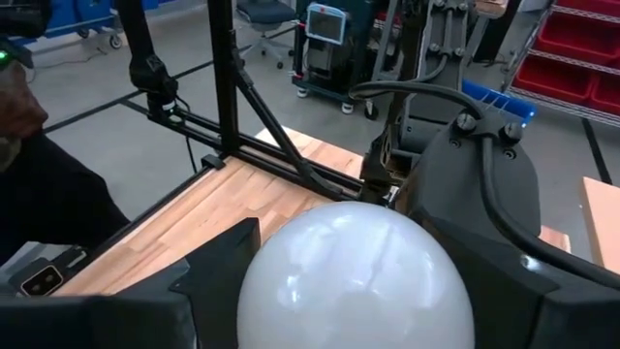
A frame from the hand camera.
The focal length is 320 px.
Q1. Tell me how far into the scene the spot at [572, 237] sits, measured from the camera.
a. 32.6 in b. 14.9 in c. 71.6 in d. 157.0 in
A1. c

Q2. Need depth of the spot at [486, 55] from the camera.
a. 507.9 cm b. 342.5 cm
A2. b

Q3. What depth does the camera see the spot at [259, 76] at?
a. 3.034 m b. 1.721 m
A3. a

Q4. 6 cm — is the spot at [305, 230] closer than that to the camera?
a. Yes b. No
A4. b

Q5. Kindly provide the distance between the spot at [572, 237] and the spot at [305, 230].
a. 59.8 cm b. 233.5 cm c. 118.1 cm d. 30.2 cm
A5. b

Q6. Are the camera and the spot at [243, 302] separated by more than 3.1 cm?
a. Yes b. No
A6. a

